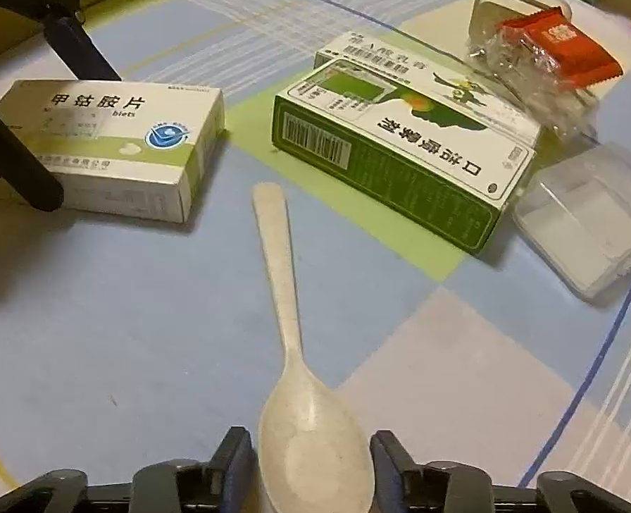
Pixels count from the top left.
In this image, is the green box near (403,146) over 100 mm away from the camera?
Yep
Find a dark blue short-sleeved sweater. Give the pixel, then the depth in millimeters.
There isn't a dark blue short-sleeved sweater in this view.
